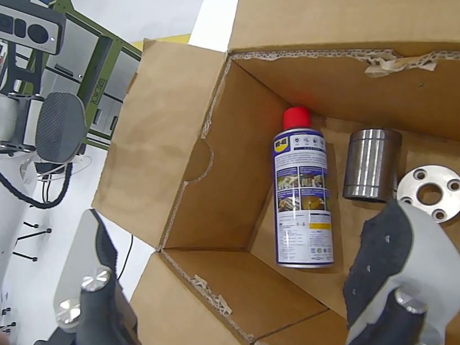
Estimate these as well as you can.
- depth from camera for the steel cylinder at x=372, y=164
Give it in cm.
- 26.3 cm
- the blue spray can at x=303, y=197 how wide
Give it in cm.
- 5.9 cm
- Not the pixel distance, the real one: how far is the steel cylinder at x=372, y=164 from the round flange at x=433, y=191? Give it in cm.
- 6.8 cm
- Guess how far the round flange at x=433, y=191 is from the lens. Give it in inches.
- 10.1 in
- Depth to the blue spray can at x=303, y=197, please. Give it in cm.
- 28.9 cm
